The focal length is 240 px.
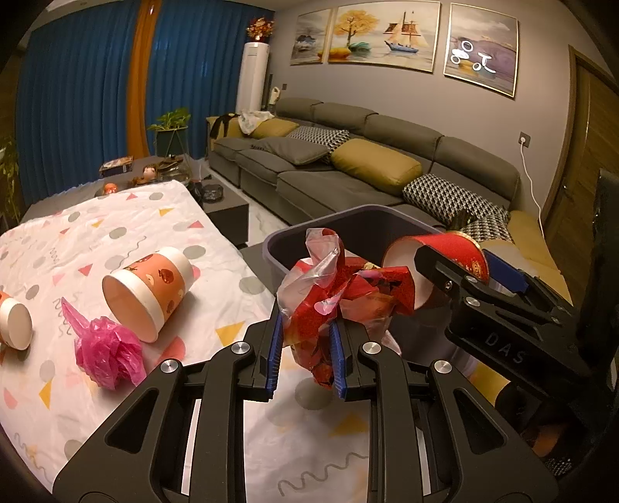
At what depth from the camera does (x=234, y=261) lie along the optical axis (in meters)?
0.284

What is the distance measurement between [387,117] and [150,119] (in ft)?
8.768

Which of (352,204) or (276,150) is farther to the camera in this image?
(276,150)

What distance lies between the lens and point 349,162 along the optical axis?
1.588 metres

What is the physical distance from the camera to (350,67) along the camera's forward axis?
1801 millimetres

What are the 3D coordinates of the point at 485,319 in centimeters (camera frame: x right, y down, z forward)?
(6.9, 2.8, 6.9)

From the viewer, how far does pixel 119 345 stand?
0.119 m

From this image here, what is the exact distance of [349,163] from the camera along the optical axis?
5.210ft

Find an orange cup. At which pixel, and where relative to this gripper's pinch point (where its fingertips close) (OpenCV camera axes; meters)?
(149, 290), offset (-0.122, 0.000, 0.021)

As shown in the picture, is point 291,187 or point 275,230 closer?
point 291,187

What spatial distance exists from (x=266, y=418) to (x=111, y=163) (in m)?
1.817

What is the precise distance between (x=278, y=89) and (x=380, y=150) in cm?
203.8

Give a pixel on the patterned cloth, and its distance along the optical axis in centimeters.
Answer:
[116,232], 28.2 centimeters

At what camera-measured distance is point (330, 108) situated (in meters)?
1.962

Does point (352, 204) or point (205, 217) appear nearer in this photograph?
point (205, 217)

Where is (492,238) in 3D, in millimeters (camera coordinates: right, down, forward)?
(575, -23, 566)

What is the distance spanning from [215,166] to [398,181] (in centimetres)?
189.4

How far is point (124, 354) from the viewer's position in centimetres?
11.8

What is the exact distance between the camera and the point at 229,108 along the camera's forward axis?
2783mm
